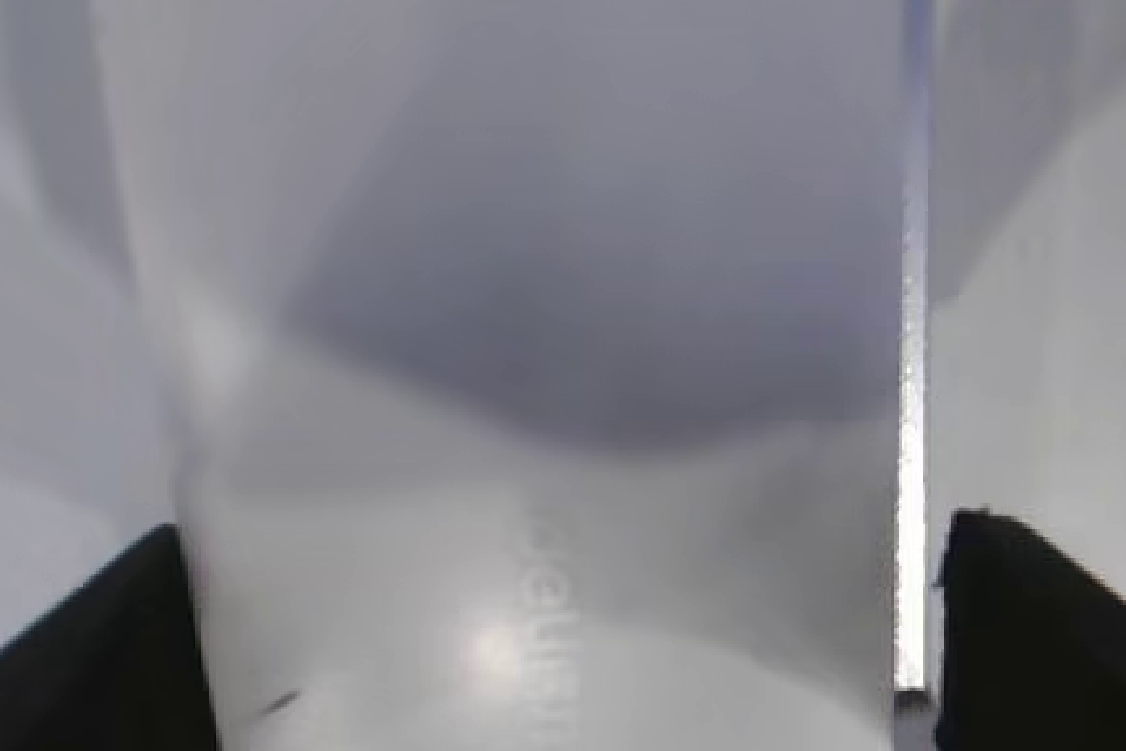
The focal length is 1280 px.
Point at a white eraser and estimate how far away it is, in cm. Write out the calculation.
Position in the image: (509, 275)
Edges: (175, 385), (897, 385)
Apparent size = 897 - 175 = 722 px
Real size ≈ 5.8 cm
Distance = focal length × real size / apparent size = 1280 × 5.8 / 722 = 10.3 cm
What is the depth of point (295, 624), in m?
0.111
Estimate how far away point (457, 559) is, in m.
0.108
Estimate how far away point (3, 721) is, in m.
0.083
